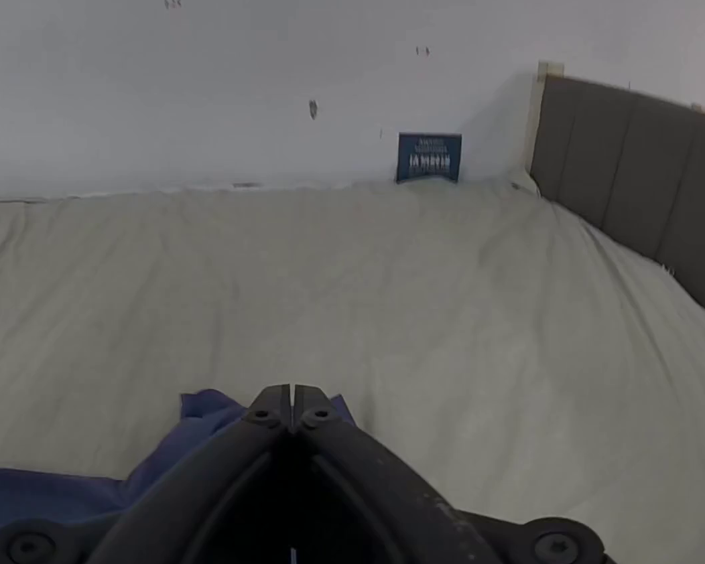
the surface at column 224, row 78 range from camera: 30.5 in
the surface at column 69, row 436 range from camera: 10.8 in
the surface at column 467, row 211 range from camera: 30.0 in
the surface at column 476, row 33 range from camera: 31.4 in
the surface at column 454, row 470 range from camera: 11.9 in
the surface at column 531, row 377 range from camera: 15.2 in
